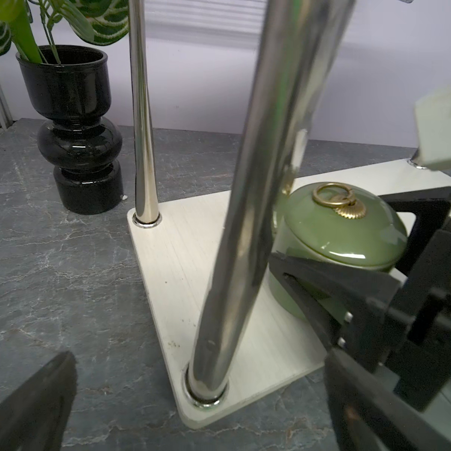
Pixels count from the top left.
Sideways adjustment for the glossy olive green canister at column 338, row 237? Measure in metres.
Maybe 0.085 metres right.
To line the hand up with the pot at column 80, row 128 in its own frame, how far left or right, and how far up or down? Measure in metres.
Aligning the claw with the pot at column 80, row 128 in the gripper's frame takes 0.134 metres left and 0.045 metres up.
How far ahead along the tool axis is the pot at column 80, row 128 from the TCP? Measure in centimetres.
25.2 centimetres or so.
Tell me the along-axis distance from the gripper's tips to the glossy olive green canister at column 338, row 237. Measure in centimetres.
The glossy olive green canister at column 338, row 237 is 6.8 centimetres ahead.
